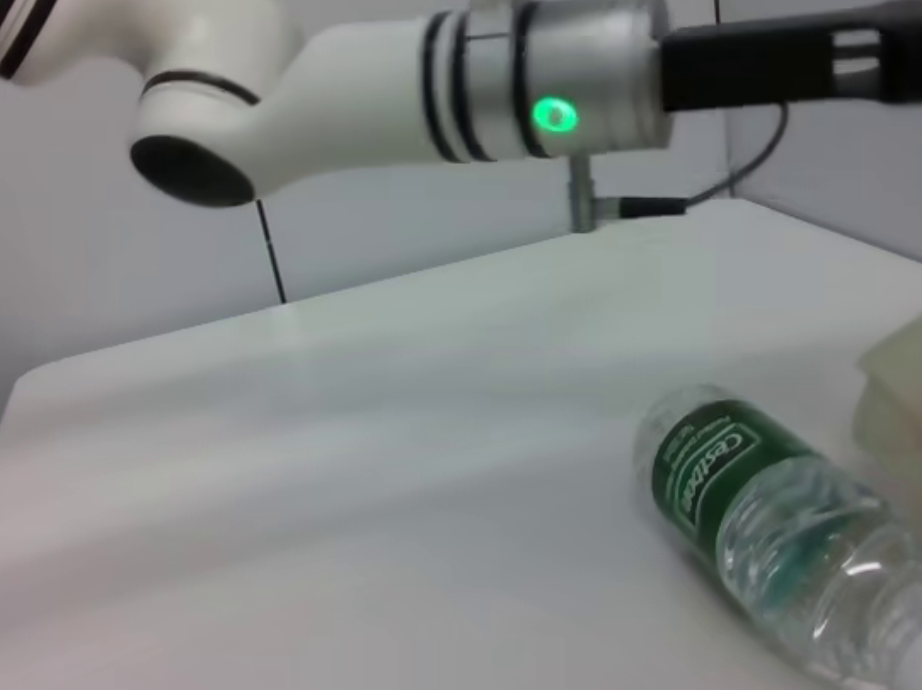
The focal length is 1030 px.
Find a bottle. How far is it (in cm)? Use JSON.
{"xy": [813, 554], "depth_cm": 33.7}
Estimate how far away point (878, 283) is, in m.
0.667
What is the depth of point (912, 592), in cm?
31.6
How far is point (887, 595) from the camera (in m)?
0.318
